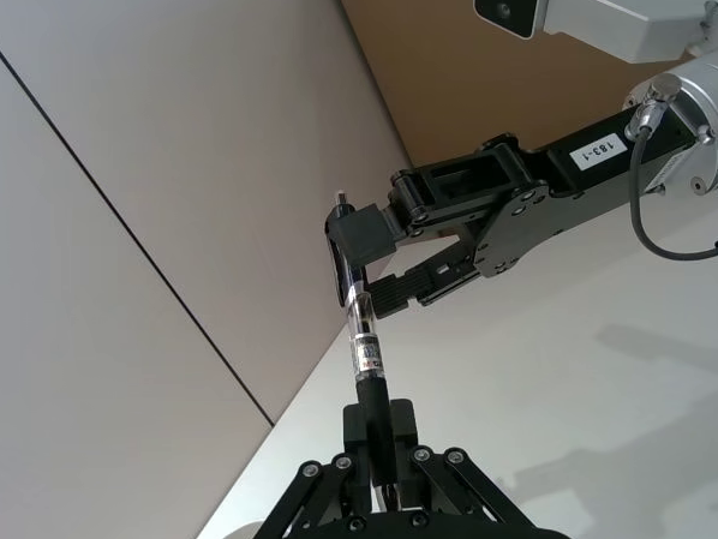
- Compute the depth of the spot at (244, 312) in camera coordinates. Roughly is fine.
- 0.59 m
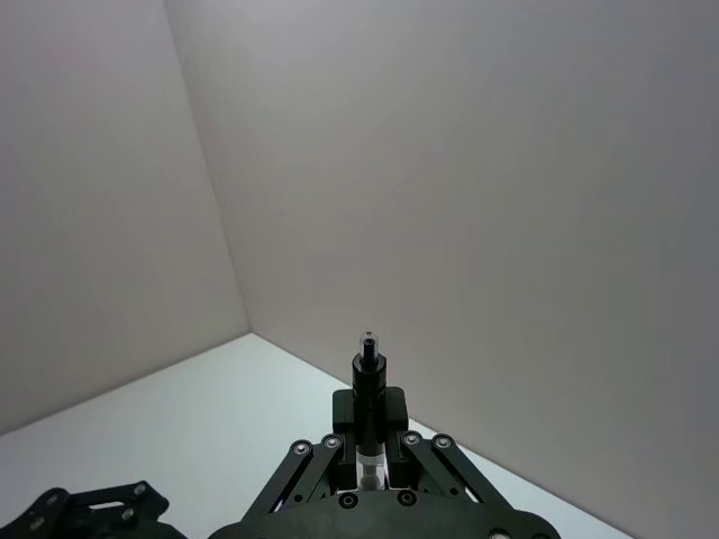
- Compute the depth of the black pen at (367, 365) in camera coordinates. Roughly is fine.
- 0.14 m
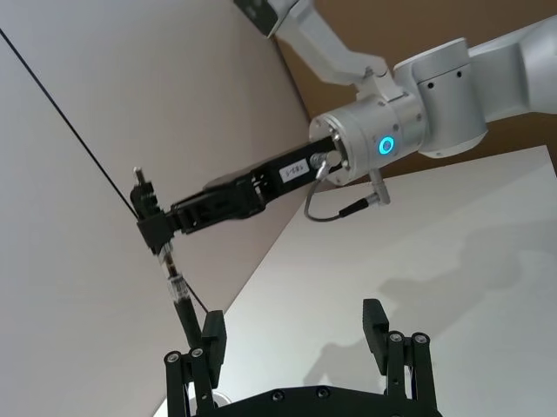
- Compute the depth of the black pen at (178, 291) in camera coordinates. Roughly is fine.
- 0.24 m
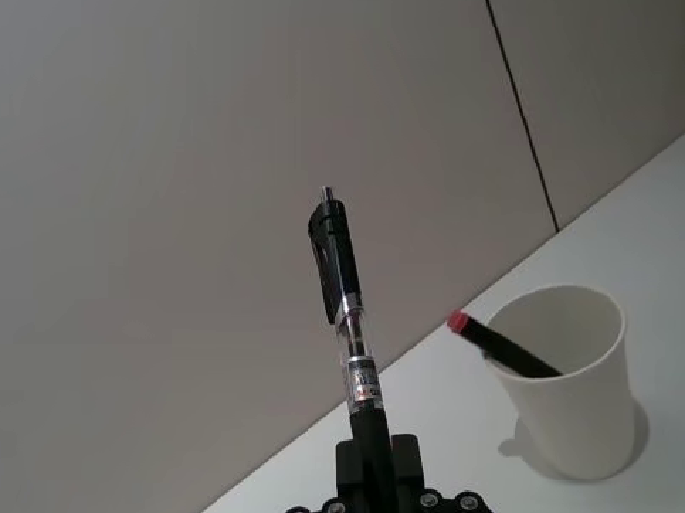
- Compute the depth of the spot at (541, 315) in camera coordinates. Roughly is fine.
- 0.38 m
